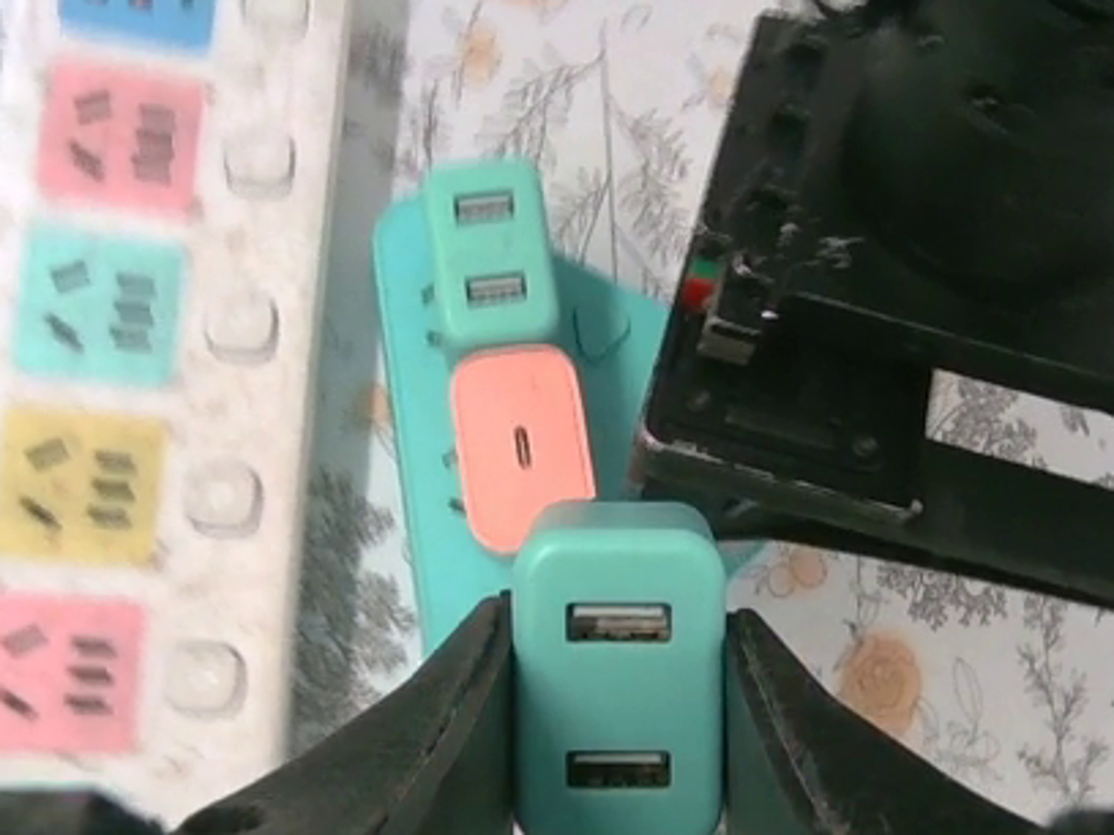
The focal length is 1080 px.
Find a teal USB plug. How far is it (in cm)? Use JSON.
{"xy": [615, 579], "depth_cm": 13.0}
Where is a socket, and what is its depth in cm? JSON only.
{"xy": [99, 298], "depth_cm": 24.7}
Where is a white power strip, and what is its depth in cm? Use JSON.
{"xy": [113, 626], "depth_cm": 24.0}
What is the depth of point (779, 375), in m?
0.190
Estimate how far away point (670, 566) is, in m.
0.131
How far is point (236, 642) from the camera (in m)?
0.247
